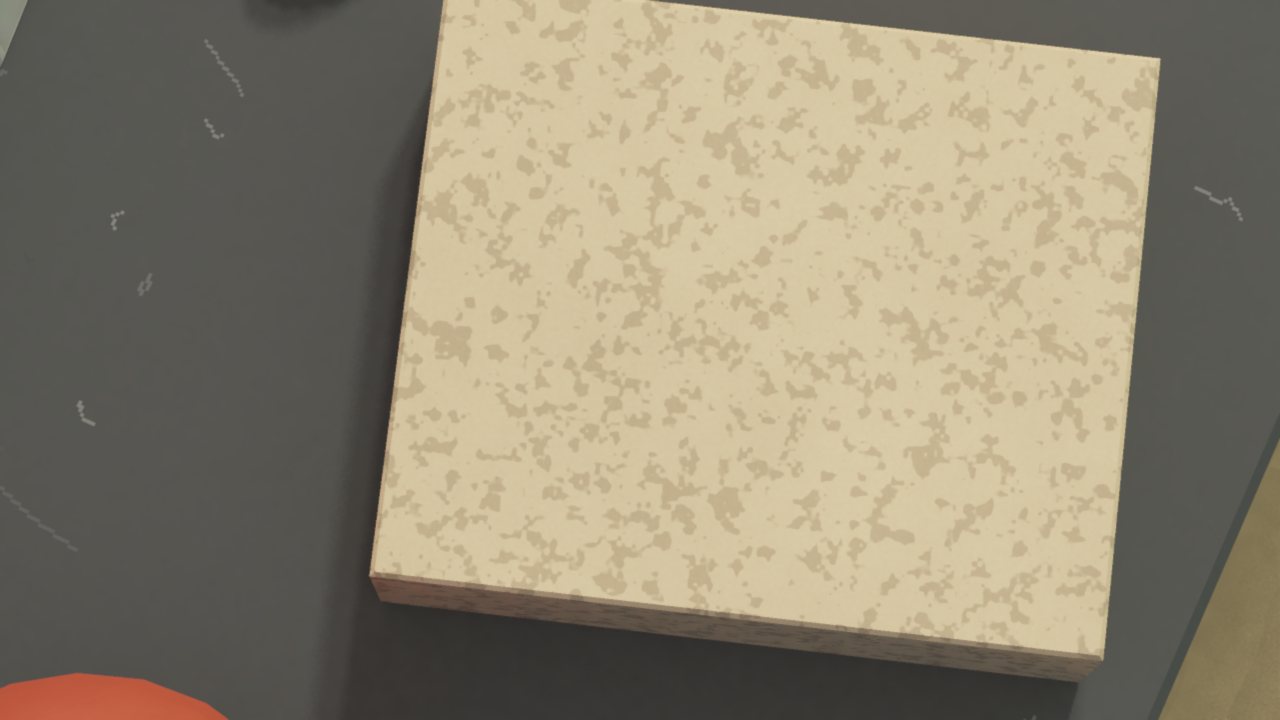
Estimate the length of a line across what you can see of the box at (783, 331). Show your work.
Real size ≈ 12.3 cm
Opposite edges: (407, 288), (1130, 371)
Size in pixels = sqrt((1130 - 407)^2 + (371 - 288)^2) = 728 px
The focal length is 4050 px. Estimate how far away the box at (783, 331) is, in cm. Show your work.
Depth = focal length * real size / size in pixels = 4050 * 12.3 / 728 = 68.4 cm
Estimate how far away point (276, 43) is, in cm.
72.9
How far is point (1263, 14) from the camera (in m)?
0.73
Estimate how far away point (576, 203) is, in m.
0.69
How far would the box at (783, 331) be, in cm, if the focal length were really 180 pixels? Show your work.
Depth = focal length * real size / size in pixels = 180 * 12.3 / 728 = 3.0 cm
